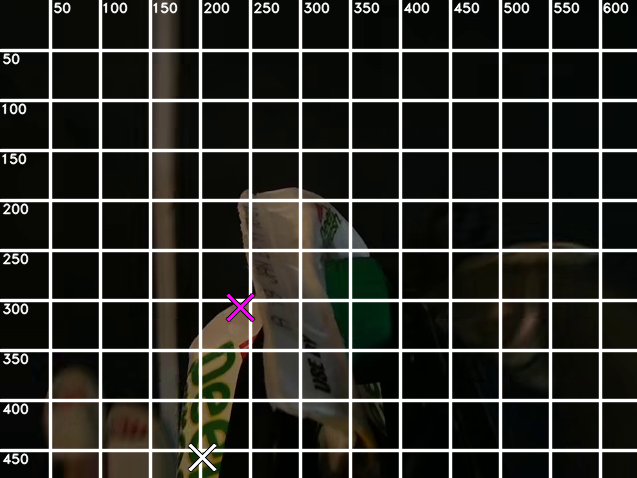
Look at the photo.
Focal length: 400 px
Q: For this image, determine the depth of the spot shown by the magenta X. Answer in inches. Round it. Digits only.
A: 5
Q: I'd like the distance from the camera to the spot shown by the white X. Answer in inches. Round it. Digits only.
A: 4
